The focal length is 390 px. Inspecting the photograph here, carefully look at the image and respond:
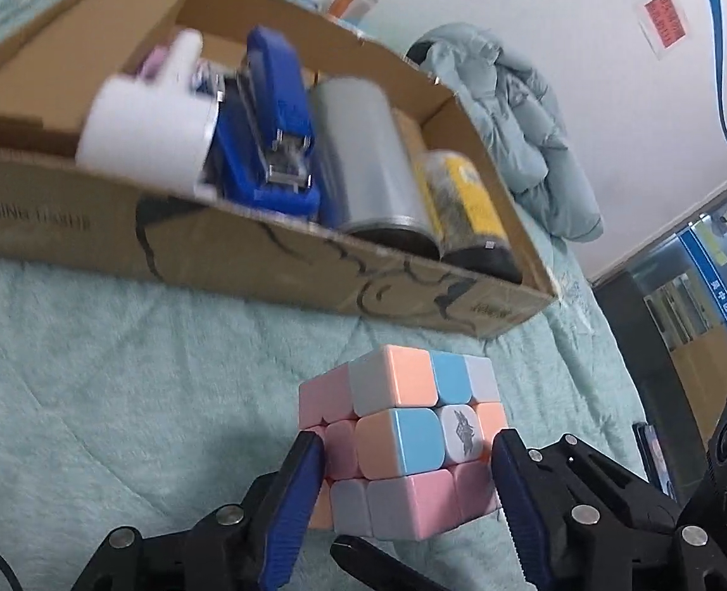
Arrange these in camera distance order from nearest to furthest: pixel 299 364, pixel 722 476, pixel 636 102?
pixel 722 476, pixel 299 364, pixel 636 102

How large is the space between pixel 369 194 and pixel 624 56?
1.37 m

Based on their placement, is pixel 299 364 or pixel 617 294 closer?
pixel 299 364

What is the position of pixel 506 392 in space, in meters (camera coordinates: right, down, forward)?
(0.130, 0.088, 0.332)

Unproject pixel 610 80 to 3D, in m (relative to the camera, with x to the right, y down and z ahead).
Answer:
(0.835, -0.799, 1.027)

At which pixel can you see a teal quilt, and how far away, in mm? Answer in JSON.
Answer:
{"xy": [93, 379], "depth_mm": 154}

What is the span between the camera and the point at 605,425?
415mm

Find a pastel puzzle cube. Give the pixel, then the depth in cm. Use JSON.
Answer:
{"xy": [410, 443], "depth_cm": 10.0}

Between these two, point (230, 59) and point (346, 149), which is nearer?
point (346, 149)

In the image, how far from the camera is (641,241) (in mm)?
2014

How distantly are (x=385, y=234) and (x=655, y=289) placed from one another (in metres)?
2.62

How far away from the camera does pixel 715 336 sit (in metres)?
1.63

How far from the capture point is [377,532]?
97mm

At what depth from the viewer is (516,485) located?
8.2 centimetres

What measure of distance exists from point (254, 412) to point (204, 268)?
0.08m

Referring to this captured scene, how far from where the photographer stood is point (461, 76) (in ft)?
1.89

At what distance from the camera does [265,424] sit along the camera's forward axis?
0.648 ft

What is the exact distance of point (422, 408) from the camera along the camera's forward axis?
10.9 centimetres

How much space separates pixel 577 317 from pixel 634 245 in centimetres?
205.3
